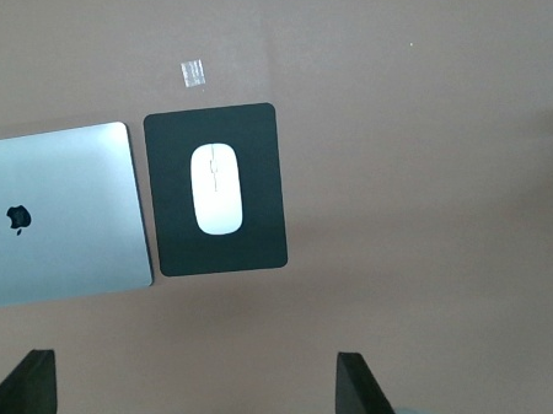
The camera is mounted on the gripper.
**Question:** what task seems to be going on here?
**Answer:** it's not certain, but it may be a tabletop job like placing or moving the mouse on its pad next to the laptop.

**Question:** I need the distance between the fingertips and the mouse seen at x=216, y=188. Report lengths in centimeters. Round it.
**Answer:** Approximately 43 centimeters.

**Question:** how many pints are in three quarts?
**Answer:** there are 6 pints in three quarts.

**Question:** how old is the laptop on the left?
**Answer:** i can't tell the laptop's age from a photo.

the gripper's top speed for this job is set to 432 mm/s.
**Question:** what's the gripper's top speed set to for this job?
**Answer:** it's set to 432 mm/s.

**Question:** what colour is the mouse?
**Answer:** the mouse is white.

